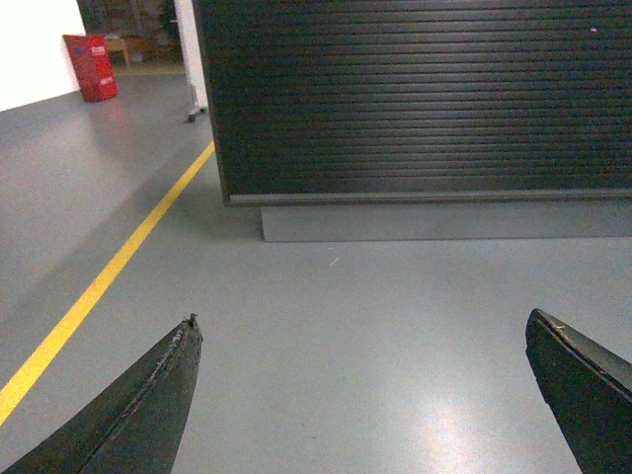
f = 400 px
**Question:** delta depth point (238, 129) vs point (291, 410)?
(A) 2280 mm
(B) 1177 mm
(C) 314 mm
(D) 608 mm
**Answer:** C

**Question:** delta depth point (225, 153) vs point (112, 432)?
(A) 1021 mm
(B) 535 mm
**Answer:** A

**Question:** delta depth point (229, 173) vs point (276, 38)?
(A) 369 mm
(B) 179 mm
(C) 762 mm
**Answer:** B

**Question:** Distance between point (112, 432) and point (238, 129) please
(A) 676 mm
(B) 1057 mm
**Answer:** B

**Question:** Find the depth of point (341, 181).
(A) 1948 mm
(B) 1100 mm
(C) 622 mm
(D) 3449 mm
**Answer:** B

